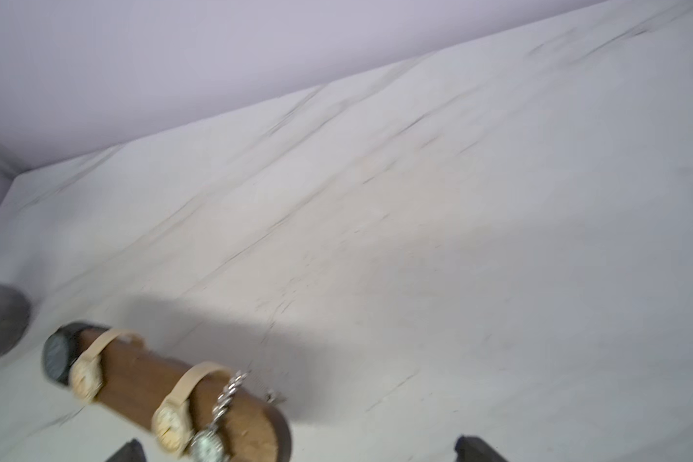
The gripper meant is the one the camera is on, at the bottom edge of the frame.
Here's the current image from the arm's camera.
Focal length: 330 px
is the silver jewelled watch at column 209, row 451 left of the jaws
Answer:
Yes.
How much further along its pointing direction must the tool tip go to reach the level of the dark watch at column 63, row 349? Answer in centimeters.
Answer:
16.8 cm.
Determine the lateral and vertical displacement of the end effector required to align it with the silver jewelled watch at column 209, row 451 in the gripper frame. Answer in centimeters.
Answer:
Left: 6.1 cm, down: 10.9 cm.
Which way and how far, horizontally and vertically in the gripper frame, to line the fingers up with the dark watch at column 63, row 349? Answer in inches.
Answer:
Left: 8.4 in, down: 4.0 in.
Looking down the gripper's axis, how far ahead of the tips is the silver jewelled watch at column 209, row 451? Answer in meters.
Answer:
0.082 m.
